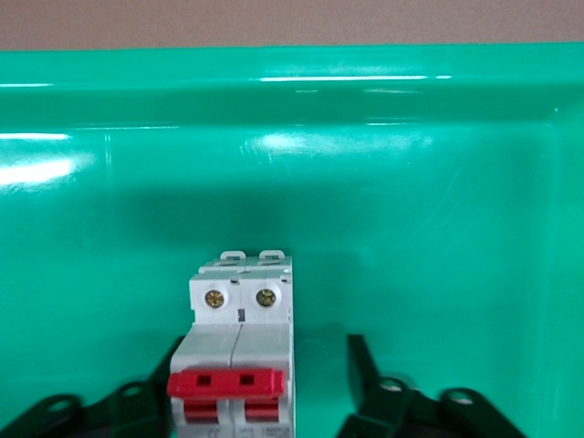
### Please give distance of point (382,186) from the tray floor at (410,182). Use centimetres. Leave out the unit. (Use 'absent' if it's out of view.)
1.2

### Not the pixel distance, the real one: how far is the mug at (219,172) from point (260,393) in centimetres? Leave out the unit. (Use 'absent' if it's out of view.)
absent

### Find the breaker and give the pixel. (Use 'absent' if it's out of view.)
(239,328)

